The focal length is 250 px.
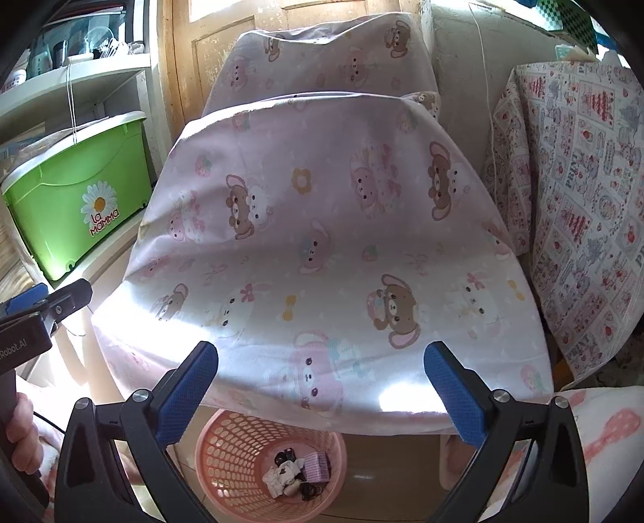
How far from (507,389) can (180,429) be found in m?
0.228

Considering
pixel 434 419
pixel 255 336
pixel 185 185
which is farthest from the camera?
pixel 185 185

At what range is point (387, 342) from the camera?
20.8 cm

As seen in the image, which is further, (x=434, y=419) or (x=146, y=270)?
(x=146, y=270)

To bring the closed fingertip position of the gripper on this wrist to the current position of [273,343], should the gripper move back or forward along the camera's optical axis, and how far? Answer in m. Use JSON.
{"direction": "forward", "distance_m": 0.089}

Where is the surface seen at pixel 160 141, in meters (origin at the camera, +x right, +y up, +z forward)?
(-0.450, 0.364, 0.512)

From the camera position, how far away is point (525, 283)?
0.773ft

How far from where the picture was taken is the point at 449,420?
0.148 m

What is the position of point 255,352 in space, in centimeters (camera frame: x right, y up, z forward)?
(-6.0, -7.4, 21.1)

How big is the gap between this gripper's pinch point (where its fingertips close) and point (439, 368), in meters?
0.063

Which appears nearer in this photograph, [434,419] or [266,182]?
[434,419]

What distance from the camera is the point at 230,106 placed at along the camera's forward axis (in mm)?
399

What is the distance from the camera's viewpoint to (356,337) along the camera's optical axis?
217 millimetres

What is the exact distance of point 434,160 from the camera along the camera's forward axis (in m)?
0.258

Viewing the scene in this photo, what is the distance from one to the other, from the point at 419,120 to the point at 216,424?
54.8 cm

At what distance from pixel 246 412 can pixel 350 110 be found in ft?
1.103

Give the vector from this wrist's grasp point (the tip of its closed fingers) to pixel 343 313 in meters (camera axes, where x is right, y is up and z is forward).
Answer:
(0.021, -0.005, 0.112)

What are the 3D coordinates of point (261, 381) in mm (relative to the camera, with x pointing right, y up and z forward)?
(-50, -92, 187)

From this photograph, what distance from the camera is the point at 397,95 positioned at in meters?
0.359

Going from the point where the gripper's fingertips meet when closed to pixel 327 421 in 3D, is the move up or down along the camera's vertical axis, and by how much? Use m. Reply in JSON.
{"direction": "down", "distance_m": 0.085}

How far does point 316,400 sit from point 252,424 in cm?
34.4

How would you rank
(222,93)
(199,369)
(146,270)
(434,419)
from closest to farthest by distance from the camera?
(199,369), (434,419), (146,270), (222,93)

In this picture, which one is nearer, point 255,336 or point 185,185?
point 255,336

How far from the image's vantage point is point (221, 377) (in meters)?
0.193

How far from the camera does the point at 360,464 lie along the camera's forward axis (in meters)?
0.418

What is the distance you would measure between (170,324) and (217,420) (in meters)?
0.220

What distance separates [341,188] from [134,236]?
524mm
